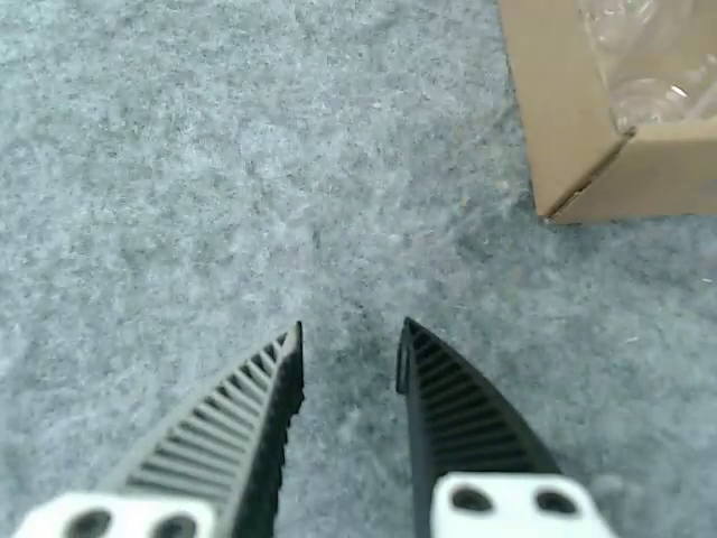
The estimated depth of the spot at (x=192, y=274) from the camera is 0.182 m.
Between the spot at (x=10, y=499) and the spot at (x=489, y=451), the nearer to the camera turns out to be the spot at (x=489, y=451).
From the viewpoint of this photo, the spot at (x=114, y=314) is 0.180 m away.
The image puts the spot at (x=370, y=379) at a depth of 0.170 m.
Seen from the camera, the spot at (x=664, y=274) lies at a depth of 0.174 m.
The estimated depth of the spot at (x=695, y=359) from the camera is 0.166 m.
